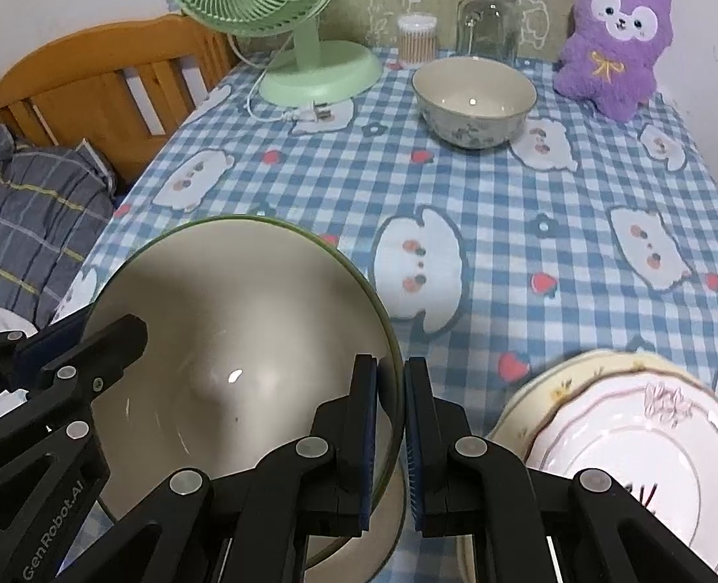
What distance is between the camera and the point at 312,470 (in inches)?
2.95

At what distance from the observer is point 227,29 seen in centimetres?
37.4

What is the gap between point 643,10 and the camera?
0.30 m

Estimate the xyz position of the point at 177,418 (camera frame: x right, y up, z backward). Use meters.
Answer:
(-0.080, -0.056, -0.158)

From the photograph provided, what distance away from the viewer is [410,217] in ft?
1.14

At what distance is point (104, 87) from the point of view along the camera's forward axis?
0.66 metres

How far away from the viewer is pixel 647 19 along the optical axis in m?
0.31

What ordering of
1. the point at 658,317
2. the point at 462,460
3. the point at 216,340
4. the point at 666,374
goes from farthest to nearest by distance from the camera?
the point at 658,317, the point at 666,374, the point at 216,340, the point at 462,460

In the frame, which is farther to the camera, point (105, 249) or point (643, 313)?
point (105, 249)

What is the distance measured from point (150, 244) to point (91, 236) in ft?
2.64

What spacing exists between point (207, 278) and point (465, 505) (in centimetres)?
12.8

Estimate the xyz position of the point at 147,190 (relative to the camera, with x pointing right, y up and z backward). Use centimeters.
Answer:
(-24.8, 11.2, -41.1)

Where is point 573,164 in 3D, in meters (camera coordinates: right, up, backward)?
(0.228, 0.134, -0.370)

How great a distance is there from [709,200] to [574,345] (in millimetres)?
279

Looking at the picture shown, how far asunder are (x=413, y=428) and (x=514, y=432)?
14.6cm

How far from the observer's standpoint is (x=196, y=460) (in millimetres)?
155

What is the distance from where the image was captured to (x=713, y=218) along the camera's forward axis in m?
0.31

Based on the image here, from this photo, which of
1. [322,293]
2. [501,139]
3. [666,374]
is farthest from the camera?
[501,139]

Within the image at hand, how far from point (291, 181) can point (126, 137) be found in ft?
2.23

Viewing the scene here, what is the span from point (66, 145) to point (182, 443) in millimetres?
1098

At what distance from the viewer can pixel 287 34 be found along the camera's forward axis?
0.55 meters

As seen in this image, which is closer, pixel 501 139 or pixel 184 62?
pixel 501 139
